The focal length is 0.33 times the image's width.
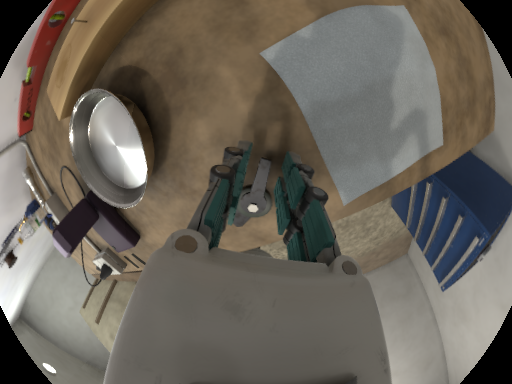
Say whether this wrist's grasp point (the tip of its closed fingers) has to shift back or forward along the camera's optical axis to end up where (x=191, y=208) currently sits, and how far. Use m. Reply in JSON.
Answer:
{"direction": "forward", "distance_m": 0.069}

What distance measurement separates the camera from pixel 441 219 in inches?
20.94

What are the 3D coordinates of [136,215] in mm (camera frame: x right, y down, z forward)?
(-204, 40, 236)

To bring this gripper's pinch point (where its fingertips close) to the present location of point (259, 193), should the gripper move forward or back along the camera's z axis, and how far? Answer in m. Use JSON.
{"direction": "forward", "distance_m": 0.033}

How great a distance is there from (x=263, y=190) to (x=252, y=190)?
0.012 meters

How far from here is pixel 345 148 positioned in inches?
6.22

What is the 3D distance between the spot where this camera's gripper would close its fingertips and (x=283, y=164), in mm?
26

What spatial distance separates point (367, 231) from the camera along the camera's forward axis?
4.805 feet

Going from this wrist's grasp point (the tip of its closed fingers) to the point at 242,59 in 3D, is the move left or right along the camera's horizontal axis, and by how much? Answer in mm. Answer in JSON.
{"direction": "left", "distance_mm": 19}

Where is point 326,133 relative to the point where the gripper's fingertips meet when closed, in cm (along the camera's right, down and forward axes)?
(6.3, -4.6, 0.3)

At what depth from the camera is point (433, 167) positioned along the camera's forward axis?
0.153 metres

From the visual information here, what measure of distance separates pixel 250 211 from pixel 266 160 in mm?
64

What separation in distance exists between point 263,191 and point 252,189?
12mm

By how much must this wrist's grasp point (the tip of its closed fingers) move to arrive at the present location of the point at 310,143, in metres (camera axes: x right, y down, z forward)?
(0.048, -0.037, 0.011)

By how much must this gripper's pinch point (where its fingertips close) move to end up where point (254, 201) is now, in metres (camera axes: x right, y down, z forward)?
(-0.008, 0.023, 0.040)

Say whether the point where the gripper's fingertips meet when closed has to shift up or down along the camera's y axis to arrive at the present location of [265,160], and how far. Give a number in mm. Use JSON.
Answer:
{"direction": "up", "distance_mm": 18}

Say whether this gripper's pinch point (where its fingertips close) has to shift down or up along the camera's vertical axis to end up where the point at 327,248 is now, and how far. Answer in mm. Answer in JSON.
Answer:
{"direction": "down", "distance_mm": 38}

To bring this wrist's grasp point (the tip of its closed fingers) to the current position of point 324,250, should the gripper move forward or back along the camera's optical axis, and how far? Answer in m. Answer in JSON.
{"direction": "back", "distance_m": 0.078}

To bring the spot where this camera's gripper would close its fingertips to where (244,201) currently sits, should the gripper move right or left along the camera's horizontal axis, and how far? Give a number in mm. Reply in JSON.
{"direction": "left", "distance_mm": 20}

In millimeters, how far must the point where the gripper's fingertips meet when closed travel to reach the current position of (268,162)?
21
